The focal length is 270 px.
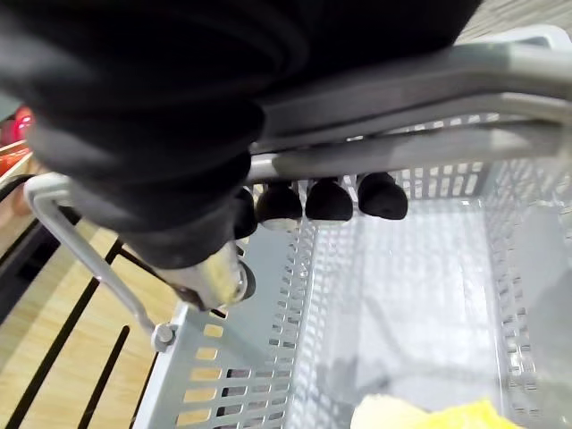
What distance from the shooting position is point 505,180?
255 millimetres

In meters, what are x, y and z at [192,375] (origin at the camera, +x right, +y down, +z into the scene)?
(-0.061, 0.107, 0.191)

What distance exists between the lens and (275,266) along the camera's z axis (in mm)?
293

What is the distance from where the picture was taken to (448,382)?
25.7 centimetres

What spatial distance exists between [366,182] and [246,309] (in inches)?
7.17

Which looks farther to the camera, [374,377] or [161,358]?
[374,377]

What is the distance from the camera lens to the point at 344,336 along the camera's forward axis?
314mm

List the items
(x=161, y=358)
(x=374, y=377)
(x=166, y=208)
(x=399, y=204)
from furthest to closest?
1. (x=374, y=377)
2. (x=161, y=358)
3. (x=399, y=204)
4. (x=166, y=208)

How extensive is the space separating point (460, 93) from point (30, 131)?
86 millimetres

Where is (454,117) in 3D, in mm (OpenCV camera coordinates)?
(43, -26, 66)

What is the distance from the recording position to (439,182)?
1.026 ft

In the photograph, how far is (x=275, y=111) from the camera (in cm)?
6.8

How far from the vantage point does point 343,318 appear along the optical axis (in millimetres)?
324

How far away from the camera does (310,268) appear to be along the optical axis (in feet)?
1.173

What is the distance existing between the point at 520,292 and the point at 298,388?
23.7cm

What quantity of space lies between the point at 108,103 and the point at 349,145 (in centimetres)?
5.7

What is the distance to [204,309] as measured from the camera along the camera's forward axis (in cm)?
10.2

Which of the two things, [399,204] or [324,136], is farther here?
[399,204]

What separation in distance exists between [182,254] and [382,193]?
3.07 inches

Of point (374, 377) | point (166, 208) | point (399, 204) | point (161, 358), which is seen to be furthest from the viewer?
point (374, 377)

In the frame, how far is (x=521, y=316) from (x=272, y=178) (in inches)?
10.69

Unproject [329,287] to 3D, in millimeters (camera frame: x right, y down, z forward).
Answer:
(64, 79, 345)

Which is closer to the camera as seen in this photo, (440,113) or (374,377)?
(440,113)
